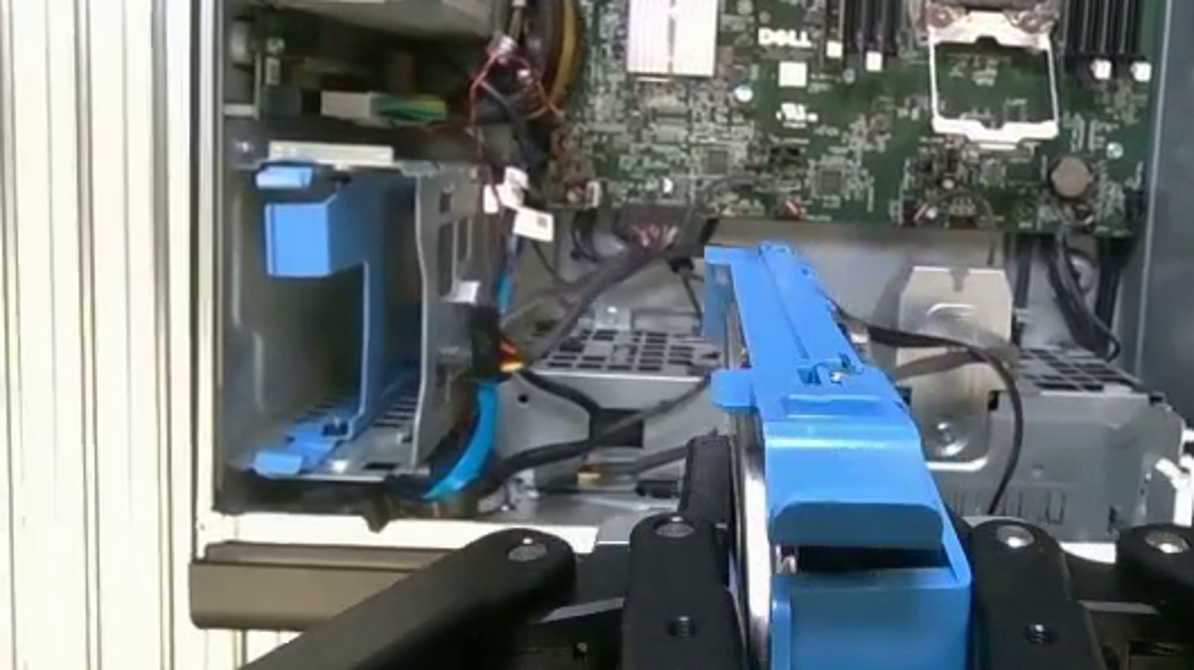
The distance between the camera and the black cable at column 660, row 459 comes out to thirty-eight centimetres.
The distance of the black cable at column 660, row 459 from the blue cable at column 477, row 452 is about eight centimetres.
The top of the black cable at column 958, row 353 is thirteen centimetres above the table.
